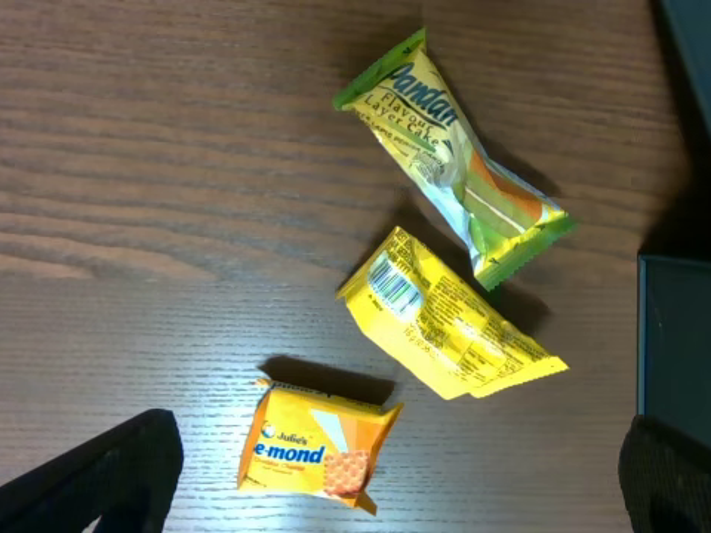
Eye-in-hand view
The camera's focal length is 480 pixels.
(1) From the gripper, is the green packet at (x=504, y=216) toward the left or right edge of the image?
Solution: Right
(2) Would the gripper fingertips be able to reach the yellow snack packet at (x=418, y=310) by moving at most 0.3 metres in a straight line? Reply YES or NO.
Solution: YES
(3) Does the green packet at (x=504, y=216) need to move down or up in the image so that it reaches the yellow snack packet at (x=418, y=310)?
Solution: Down
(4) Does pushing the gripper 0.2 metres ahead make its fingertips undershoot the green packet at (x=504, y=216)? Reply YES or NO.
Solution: NO
